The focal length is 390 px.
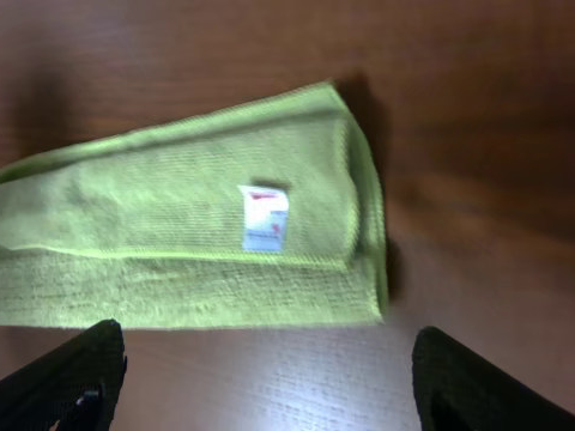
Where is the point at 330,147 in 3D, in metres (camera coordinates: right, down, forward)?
(0.019, -0.031, 0.178)

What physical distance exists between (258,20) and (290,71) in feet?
0.13

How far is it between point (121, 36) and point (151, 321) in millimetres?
195

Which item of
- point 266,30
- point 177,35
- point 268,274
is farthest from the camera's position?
point 177,35

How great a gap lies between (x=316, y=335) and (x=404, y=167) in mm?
90

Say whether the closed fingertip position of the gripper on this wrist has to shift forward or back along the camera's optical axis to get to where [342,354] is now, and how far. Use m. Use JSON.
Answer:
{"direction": "forward", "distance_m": 0.090}

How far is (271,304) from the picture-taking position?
0.604 feet

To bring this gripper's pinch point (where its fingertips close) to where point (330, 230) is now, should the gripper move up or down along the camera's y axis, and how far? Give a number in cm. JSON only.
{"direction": "up", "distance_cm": 2.8}

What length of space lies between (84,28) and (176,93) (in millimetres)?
112

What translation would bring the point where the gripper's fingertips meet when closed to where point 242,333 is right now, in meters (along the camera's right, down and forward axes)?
(-0.019, 0.029, 0.113)

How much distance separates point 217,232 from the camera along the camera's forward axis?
204 millimetres

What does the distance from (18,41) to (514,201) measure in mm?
380

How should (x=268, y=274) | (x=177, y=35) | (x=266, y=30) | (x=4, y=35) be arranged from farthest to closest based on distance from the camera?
(x=4, y=35), (x=177, y=35), (x=266, y=30), (x=268, y=274)

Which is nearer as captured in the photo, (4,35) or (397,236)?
(397,236)

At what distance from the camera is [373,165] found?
0.18m

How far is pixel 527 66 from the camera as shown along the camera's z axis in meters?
0.16

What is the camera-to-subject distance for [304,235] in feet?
0.60

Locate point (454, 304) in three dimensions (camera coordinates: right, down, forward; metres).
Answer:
(0.071, 0.038, 0.169)

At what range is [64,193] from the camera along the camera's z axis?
9.33 inches

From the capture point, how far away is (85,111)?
27.1cm

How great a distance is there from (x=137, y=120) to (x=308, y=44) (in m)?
0.12

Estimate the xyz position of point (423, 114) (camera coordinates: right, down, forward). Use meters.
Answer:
(0.061, -0.046, 0.179)

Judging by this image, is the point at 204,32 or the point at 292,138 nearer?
the point at 292,138

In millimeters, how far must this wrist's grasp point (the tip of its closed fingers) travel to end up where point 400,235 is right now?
105

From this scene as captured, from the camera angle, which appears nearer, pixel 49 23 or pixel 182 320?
pixel 182 320

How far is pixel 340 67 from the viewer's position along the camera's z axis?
196 millimetres

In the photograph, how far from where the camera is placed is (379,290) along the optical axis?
171mm
